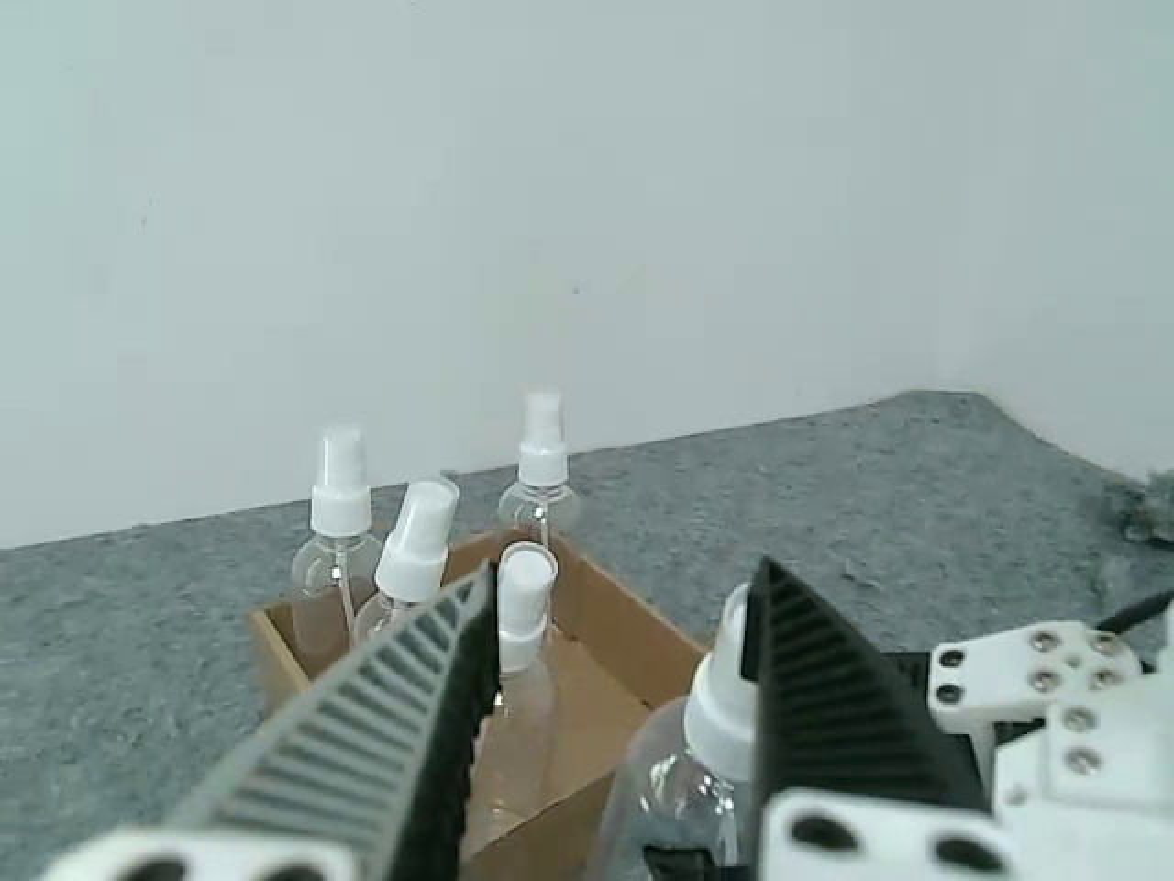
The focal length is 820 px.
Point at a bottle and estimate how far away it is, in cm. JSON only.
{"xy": [409, 569], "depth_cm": 30.8}
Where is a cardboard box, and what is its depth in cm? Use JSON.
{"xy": [620, 661], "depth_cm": 45.3}
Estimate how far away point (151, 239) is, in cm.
47.7
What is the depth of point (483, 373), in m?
0.63
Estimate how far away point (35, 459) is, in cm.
49.6
